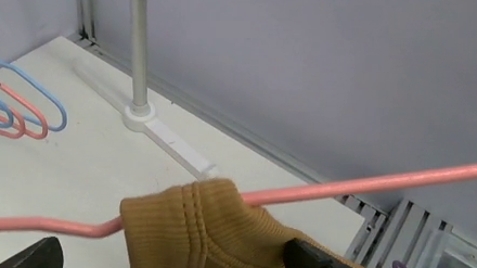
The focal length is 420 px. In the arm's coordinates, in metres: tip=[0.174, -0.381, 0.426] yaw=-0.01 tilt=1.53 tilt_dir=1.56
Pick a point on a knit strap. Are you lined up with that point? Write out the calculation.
Knit strap: at (203, 259)
Spot straight below the gripper: (177, 253)
Offset right in the picture ≈ 0.008 m
Offset up in the picture ≈ -0.006 m
Picture right, in the arm's axes = (cos(yaw), sin(yaw)) = (cos(-0.01), sin(-0.01)) = (1.000, -0.010)
Picture up, in the arm's axes = (-sin(yaw), cos(yaw)) = (0.010, 1.000)
Move = offset right × picture right + offset up × picture up = 0.008 × (1.000, -0.010) + (-0.006) × (0.010, 1.000) = (0.008, -0.006) m
Goal = tip + move = (0.174, -0.381) + (0.008, -0.006) = (0.182, -0.387) m
Distance to move = √(0.008² + (-0.006)²) = 0.010 m
Lined up (within 0.02 m)? 0.010 < 0.02, so yes
